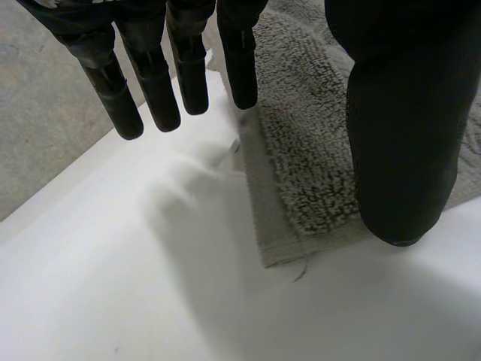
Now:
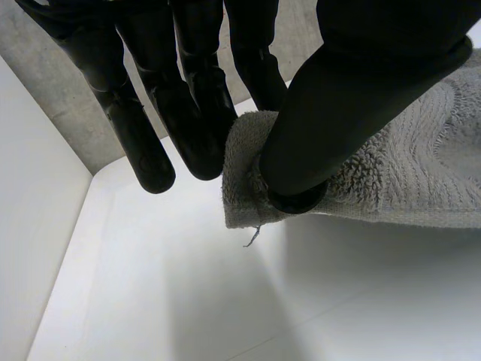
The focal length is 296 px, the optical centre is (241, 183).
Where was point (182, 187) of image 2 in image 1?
[65, 231]
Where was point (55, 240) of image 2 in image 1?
out of view
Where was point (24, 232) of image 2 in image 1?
out of view
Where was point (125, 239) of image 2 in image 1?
out of view
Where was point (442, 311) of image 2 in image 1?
out of view
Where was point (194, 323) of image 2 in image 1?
out of view
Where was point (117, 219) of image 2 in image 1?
out of view
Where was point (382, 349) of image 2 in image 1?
out of view
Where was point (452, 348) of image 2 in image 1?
out of view
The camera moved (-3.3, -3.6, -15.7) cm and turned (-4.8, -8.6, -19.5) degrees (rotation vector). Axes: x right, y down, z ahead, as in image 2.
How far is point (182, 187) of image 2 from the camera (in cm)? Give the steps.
Same point in image 1: (65, 231)
Lens distortion: small
Without the rotation = (65, 231) rotated by (4.8, 8.6, 19.5) degrees = (119, 154)
Shift in x = 119 - 182 = -63 px
Pixels from centre = 119 - 241 = -122 px
Depth = (focal length × move right - pixels from centre × move ahead) / shift = (296 × (-3.3) - (-122) × (-15.7)) / (-63) = (-976.8 - 1915.4) / (-63) = -2892.2 / (-63) = 45.9 cm
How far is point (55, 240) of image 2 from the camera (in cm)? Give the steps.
Same point in image 1: out of view, so can't triangulate
Depth by eye ≈ 43.5 cm
